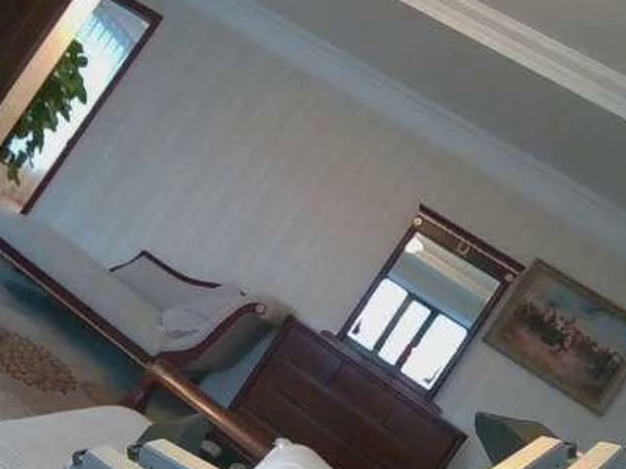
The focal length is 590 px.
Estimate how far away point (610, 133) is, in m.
2.826
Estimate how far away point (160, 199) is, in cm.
401.4
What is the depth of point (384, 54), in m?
3.492
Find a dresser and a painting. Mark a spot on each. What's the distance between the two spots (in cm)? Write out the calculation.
Dresser: pixel (313, 393), depth ≈ 322.1 cm
Painting: pixel (565, 333), depth ≈ 349.5 cm
Difference across the image ≈ 153.3 cm
Depth difference = 349.5 - 322.1 = 27.4 cm
Total distance = √(difference across the image² + depth difference²) = √(153.3² + 27.4²) = 155.7 cm
